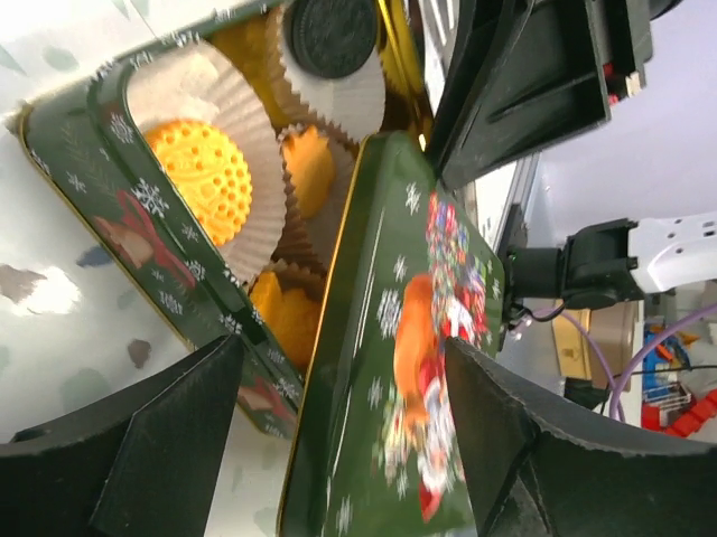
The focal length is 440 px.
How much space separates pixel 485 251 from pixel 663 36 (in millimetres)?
515

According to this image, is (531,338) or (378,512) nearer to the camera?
(378,512)

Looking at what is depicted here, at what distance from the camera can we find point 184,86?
0.512 feet

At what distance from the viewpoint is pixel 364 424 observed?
152 mm

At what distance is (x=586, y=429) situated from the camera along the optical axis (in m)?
0.072

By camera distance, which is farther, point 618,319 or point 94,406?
point 618,319

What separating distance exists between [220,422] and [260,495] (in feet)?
0.353

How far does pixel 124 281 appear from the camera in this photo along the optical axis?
0.154 m

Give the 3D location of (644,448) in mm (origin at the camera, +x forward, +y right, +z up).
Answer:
(57, 37, -23)

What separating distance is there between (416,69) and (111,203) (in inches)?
6.95

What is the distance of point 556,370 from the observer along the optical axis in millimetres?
895

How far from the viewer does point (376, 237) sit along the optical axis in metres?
0.163

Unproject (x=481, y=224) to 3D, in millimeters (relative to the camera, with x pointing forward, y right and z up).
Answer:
(485, 128, 53)

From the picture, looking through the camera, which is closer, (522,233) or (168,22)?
(168,22)

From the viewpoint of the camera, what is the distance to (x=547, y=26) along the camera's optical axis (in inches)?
7.45

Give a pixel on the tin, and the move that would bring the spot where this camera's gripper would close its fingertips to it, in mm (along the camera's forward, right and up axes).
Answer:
(118,229), offset (-13, -69, 38)

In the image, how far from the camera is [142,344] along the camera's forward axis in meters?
0.160

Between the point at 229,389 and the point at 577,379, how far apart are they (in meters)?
1.015
